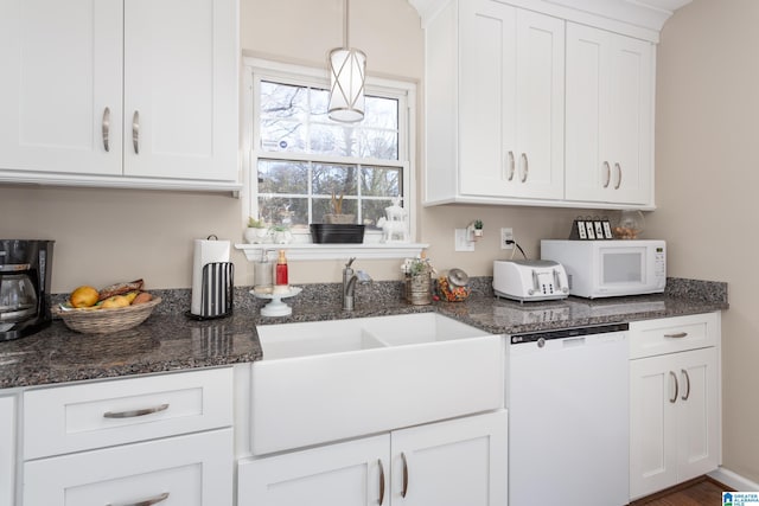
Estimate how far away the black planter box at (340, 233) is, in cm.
195.1
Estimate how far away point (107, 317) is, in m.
1.319
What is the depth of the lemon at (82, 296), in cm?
142.0
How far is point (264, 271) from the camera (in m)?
1.792
